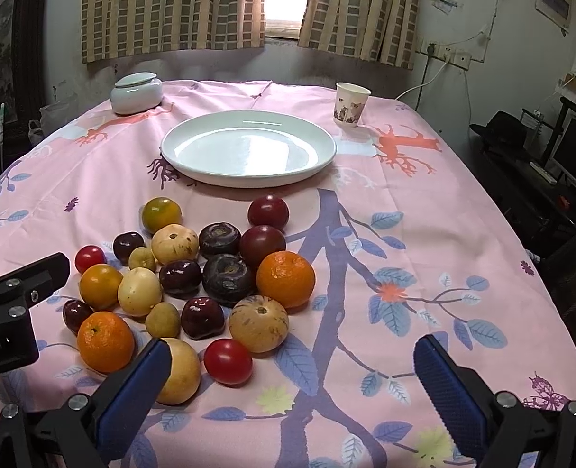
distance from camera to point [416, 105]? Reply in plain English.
It's 1.164 m away.

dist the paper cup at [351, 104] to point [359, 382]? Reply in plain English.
It's about 0.515 m.

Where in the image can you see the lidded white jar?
[137, 93]

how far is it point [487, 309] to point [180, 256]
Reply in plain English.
I get 0.296 m.

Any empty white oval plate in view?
Yes

